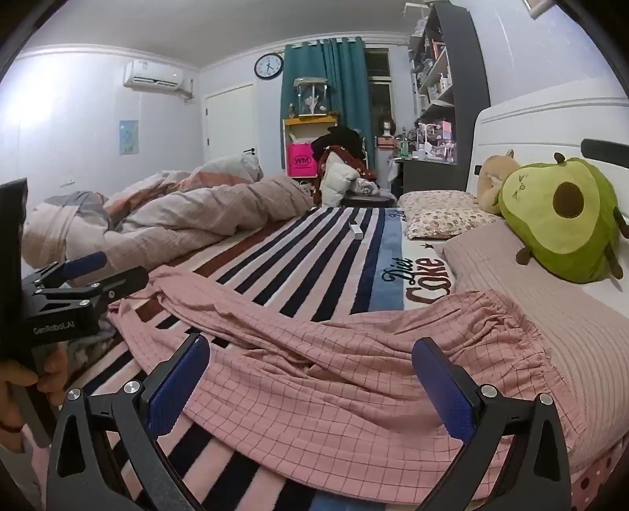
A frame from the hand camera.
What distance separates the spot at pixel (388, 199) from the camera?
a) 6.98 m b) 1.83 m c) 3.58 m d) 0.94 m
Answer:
b)
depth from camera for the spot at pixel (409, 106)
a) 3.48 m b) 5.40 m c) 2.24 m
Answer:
c)
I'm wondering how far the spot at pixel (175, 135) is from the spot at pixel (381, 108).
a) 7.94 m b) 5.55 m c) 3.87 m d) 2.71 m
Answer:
d)
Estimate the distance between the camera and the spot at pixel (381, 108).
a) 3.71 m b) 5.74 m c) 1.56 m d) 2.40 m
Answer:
d)
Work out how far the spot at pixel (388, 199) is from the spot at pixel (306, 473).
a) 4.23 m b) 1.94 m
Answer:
b)
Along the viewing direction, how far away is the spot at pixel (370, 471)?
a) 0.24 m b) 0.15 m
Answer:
b)
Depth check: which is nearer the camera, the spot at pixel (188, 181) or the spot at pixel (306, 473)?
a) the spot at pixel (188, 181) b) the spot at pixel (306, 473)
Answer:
b)
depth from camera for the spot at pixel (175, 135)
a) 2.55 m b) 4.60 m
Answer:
a)
